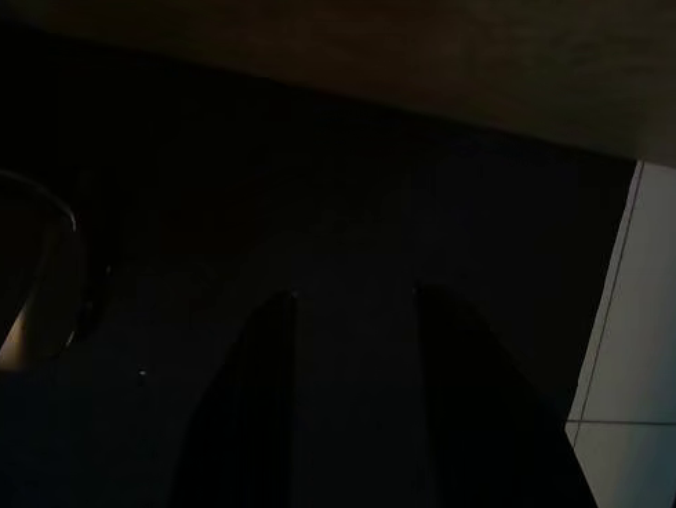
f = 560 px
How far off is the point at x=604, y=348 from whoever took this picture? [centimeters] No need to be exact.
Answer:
81
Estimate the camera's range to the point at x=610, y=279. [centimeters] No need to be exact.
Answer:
79
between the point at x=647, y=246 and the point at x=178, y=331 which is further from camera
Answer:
point at x=647, y=246
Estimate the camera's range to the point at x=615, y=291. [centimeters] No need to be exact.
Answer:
80
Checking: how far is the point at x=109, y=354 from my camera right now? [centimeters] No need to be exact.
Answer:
61
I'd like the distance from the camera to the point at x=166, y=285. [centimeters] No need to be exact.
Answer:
63
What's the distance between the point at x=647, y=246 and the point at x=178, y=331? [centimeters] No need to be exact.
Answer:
64
